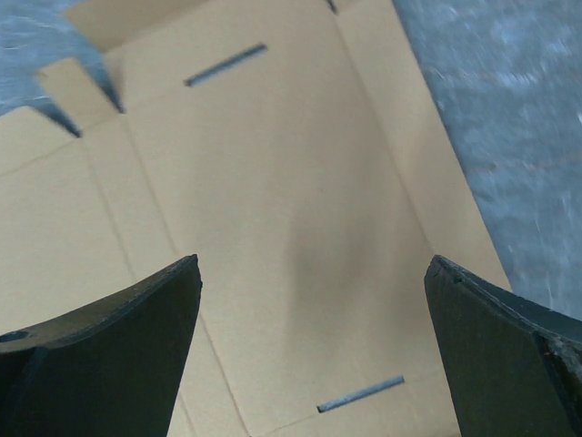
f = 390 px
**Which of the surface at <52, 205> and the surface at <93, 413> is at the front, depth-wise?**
the surface at <93, 413>

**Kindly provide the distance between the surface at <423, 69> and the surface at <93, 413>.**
207 millimeters

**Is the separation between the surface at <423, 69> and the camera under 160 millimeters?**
no

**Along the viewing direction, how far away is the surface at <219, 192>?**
224 millimeters

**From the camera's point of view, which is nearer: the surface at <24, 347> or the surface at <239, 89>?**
the surface at <24, 347>

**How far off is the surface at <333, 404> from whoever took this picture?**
213 millimeters

